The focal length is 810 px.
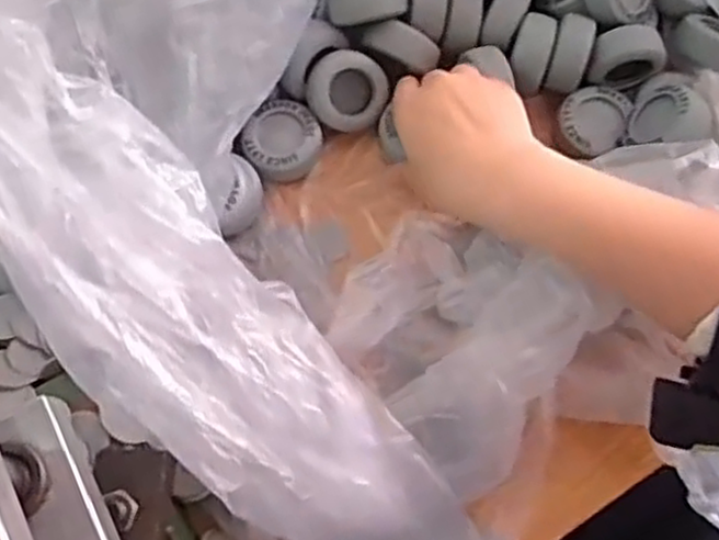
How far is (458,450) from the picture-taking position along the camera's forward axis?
0.424 meters

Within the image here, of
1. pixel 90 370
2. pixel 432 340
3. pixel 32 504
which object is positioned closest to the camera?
pixel 32 504

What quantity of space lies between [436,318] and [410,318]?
0.015 meters

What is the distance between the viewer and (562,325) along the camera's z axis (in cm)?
41.5

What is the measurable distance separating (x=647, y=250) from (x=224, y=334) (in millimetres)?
194

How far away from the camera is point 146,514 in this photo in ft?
1.214

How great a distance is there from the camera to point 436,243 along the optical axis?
0.488 meters

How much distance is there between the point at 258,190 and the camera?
49.7cm

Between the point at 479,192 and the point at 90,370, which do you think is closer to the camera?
the point at 90,370

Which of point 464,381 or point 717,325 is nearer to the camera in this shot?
point 717,325

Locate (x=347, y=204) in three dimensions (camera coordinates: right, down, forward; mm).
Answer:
(-7, -43, 514)

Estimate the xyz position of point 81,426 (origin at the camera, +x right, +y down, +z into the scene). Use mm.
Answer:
(-138, 76, 412)

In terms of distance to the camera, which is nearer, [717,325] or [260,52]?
[717,325]

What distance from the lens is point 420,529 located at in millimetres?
421

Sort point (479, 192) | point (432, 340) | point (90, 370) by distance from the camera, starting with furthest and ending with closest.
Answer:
point (432, 340) → point (479, 192) → point (90, 370)

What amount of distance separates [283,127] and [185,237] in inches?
6.13

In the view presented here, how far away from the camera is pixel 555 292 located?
42.0 centimetres

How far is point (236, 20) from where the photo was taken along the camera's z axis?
1.311 feet

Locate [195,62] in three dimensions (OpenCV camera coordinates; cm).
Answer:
(-8.2, -10.5, 40.0)

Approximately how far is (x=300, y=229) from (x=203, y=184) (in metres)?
0.101

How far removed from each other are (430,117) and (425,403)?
0.489 feet

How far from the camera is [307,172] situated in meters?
0.506

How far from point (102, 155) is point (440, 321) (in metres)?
0.209
